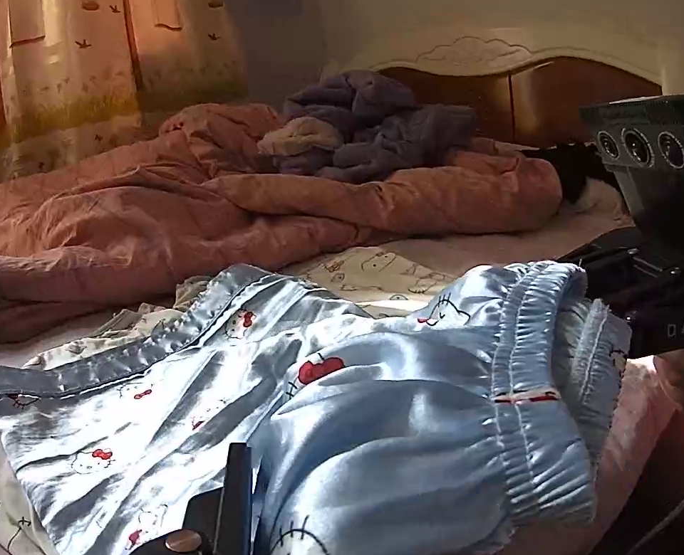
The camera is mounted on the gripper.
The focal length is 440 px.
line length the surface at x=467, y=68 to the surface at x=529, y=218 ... 83 centimeters
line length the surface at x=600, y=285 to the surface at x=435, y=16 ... 150 centimeters
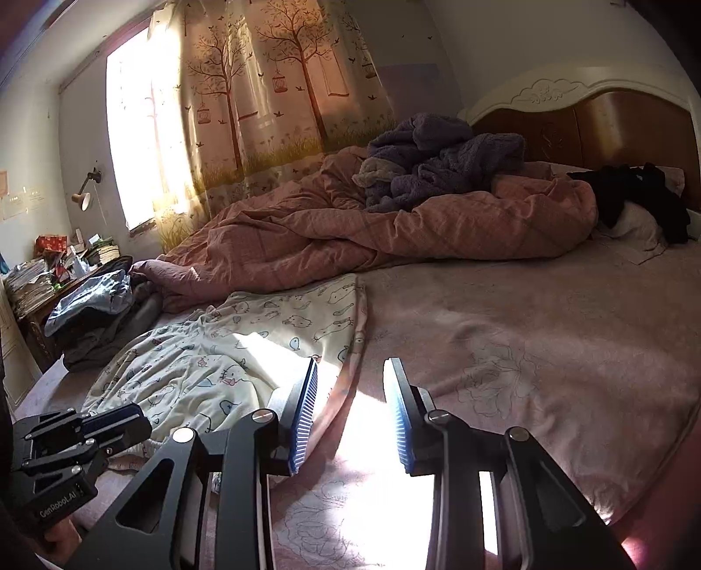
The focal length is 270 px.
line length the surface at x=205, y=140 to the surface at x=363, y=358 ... 153 centimeters
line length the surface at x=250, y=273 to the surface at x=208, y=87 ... 143 centimeters
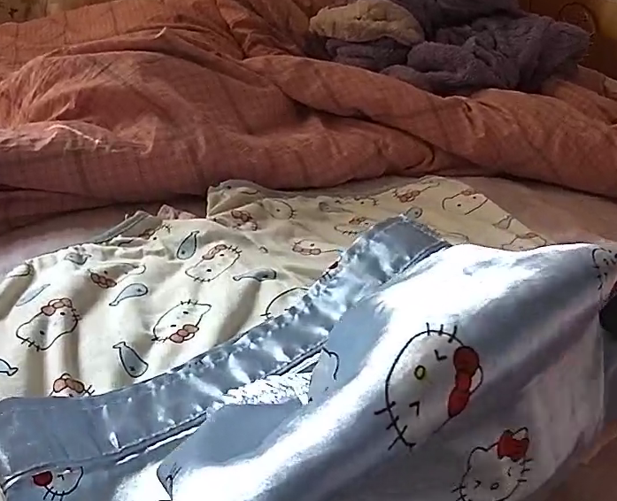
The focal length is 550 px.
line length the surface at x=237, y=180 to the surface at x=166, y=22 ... 52 centimeters
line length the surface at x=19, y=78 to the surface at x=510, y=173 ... 65 centimeters
